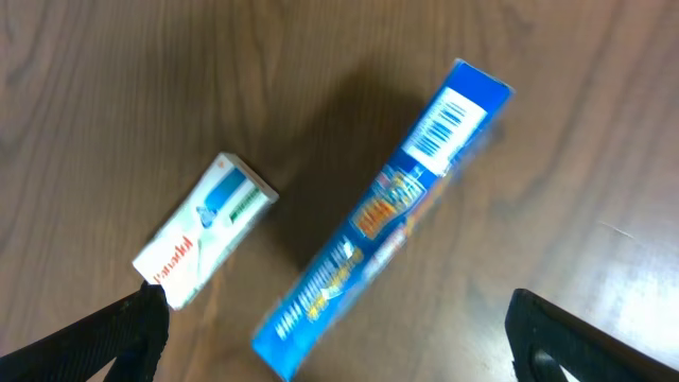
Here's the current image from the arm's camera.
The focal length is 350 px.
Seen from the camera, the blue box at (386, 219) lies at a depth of 153 millimeters.
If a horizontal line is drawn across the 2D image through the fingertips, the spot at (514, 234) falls above it.
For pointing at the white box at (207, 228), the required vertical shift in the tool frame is down.
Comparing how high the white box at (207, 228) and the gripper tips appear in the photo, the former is higher.
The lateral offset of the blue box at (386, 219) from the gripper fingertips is 22 millimeters right.
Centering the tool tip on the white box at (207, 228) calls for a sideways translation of 98 millimeters left.
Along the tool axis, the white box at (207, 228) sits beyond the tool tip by 151 millimeters.
